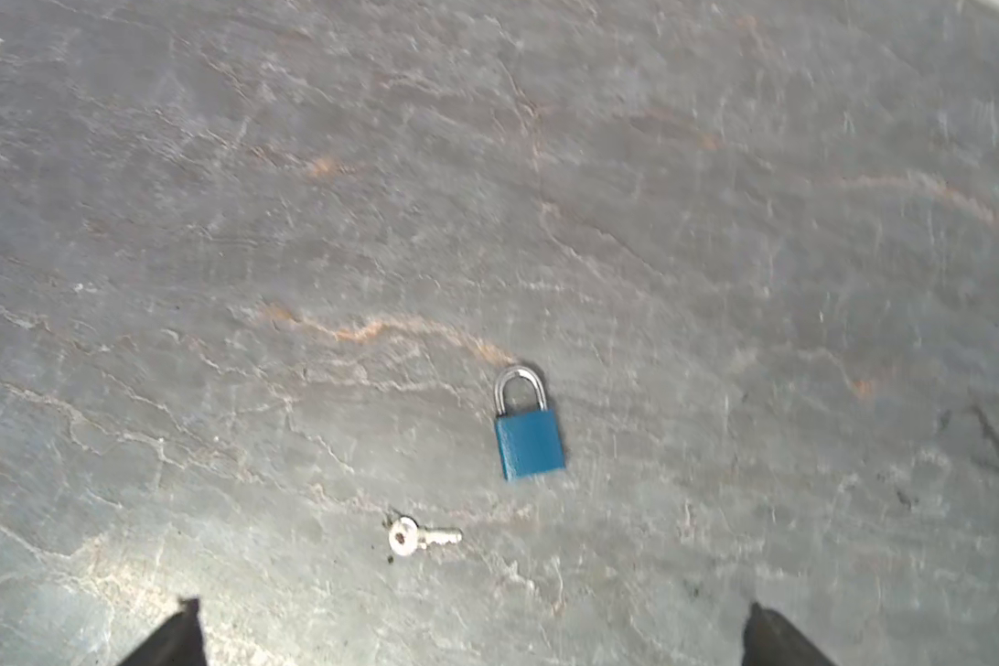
Query: Is the key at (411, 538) to be moved right or left in the image to line up with the gripper, which stays still? Format: JSON
Result: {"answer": "right"}
Query: The blue padlock right or left of gripper? Format: JSON
Result: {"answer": "right"}
